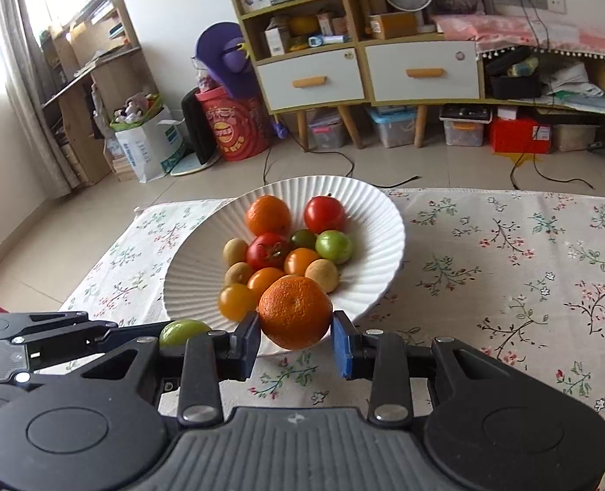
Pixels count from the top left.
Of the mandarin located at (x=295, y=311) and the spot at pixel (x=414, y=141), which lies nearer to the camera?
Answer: The mandarin located at (x=295, y=311) is closer.
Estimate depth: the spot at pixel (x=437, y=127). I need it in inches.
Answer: About 42 in.
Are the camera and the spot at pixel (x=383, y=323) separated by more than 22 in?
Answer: no
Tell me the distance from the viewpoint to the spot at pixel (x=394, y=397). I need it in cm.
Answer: Around 6 cm.
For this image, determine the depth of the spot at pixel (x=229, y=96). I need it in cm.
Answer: About 117 cm from the camera.
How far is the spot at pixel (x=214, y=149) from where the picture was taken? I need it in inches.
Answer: It's about 55 in away.
